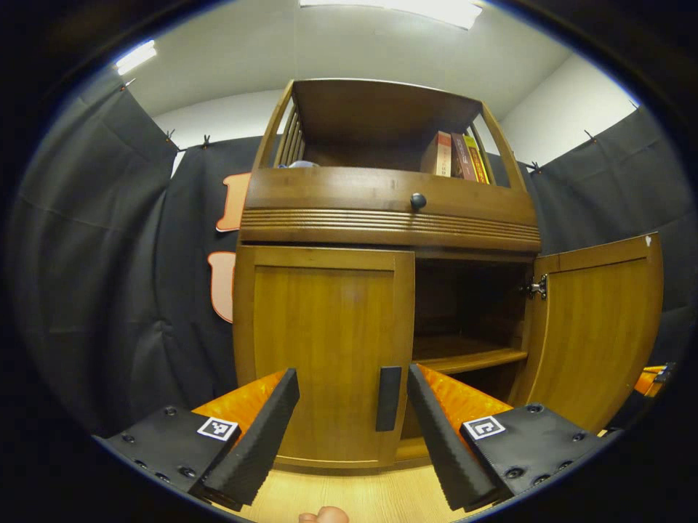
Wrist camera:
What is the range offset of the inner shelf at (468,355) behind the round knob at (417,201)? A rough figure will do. Approx. 57 millimetres.
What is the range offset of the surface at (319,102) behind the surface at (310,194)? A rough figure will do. Approx. 228 millimetres.
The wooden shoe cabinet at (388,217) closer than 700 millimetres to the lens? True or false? True.
